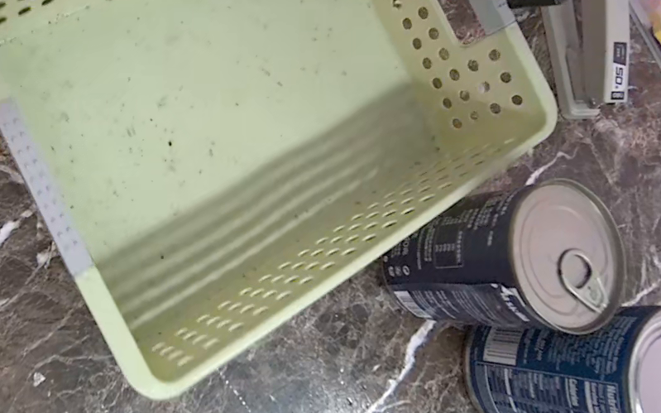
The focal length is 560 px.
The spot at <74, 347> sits 29 cm from the camera.
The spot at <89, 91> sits 31 cm from the camera.
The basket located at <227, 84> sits 36 cm from the camera.
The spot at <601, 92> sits 49 cm from the camera.
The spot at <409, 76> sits 43 cm from the camera.
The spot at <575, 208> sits 34 cm from the camera.
